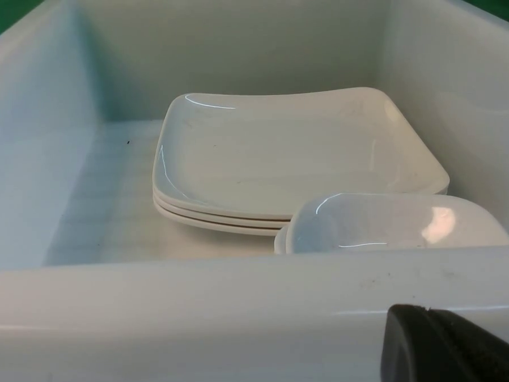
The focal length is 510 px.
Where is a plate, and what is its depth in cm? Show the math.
Position in the image: (257, 153)
Edge pixels: (155, 159), (428, 150)
Span in the image = sqrt((428 - 155)^2 + (159 - 150)^2) = 273 px
Real span: about 23.9 cm
Distance = focal length * real span / span in the image = 510 * 23.9 / 273 = 44.6 cm
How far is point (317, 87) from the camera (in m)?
0.603
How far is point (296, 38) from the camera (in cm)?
57.1
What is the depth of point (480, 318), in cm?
14.2
